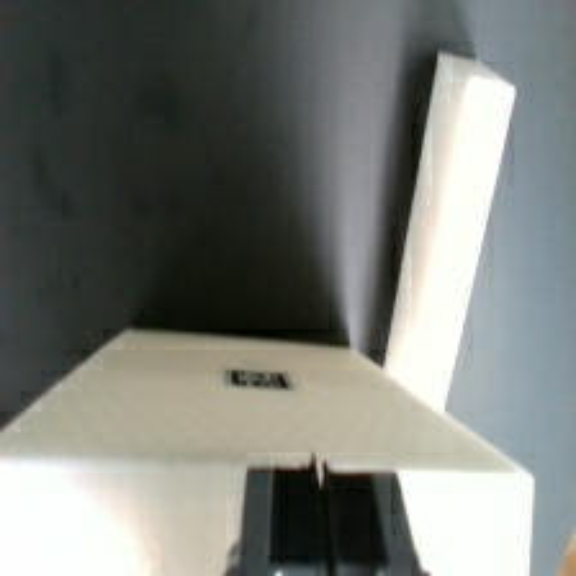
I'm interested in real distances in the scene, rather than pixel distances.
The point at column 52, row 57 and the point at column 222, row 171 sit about 7.5cm from each other.
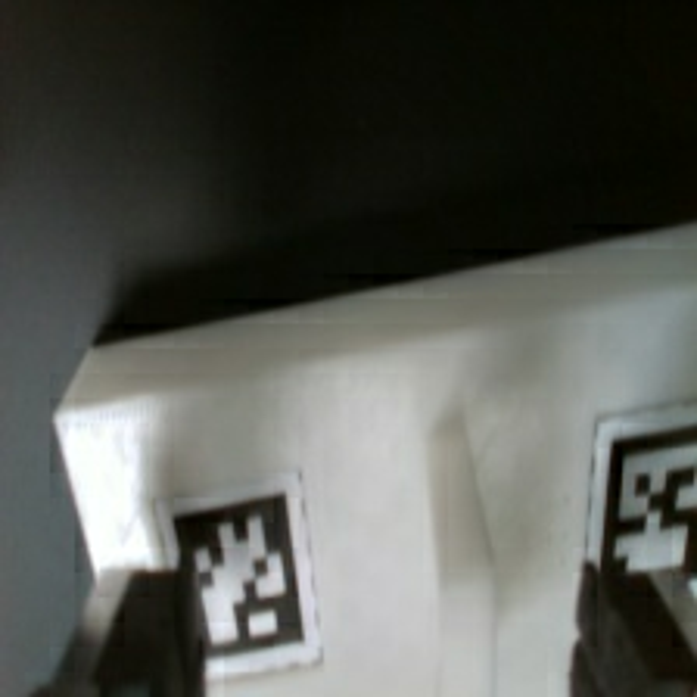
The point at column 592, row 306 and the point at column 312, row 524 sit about 5.0cm from each other.
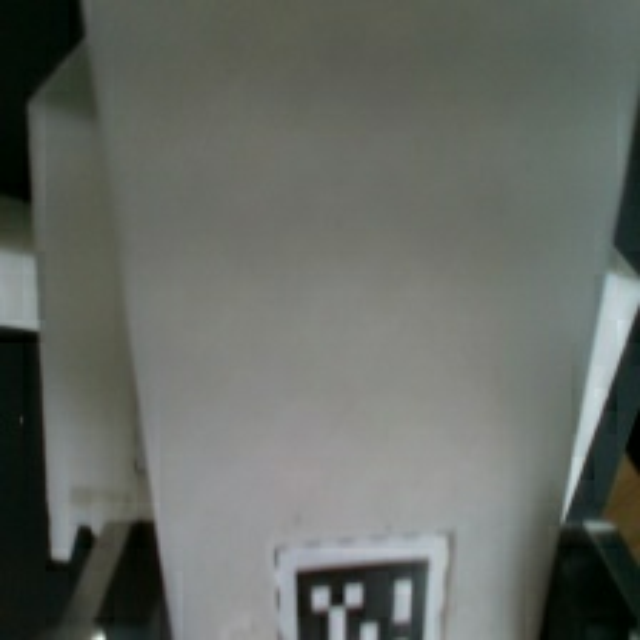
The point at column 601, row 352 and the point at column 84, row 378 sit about 11.5cm from each other.
